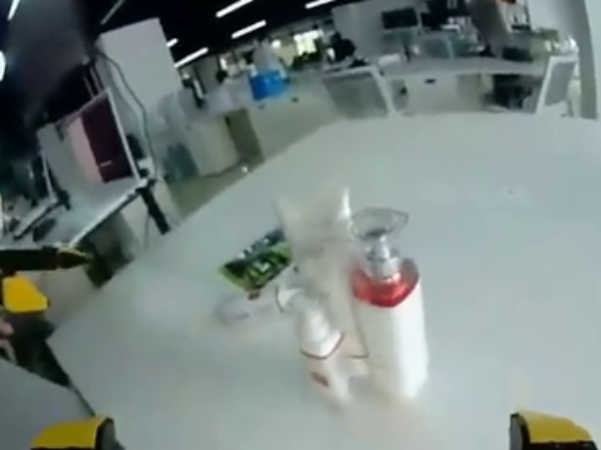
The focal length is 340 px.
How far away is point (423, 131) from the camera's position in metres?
0.898

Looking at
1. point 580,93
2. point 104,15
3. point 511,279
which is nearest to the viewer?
point 511,279

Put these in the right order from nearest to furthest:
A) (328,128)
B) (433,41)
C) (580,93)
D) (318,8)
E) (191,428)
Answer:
(191,428), (328,128), (580,93), (433,41), (318,8)

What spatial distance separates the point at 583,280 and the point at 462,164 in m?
0.397

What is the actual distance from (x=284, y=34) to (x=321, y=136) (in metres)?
4.652

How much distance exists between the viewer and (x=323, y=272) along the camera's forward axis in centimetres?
24.4

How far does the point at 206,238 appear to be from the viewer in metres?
0.679

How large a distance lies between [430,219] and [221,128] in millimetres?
3643

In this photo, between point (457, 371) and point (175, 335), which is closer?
point (457, 371)

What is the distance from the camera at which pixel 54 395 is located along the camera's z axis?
0.336 meters

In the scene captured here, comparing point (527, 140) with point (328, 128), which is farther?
point (328, 128)

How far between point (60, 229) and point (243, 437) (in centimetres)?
75.4

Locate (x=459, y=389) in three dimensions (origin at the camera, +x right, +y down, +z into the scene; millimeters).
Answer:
(137, 137, 247)

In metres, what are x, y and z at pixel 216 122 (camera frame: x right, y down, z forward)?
(-0.954, -1.191, 3.732)

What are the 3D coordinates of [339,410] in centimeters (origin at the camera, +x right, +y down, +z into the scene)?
(3.4, 16.1, 26.8)

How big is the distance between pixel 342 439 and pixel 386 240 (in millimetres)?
174

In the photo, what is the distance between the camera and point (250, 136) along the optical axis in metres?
3.717

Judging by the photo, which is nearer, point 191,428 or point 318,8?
point 191,428

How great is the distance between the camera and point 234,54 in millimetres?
4991

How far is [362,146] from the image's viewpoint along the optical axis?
2.970ft

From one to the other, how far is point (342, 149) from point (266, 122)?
7.511 ft

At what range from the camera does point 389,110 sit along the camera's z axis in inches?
76.99

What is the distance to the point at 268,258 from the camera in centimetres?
53.1
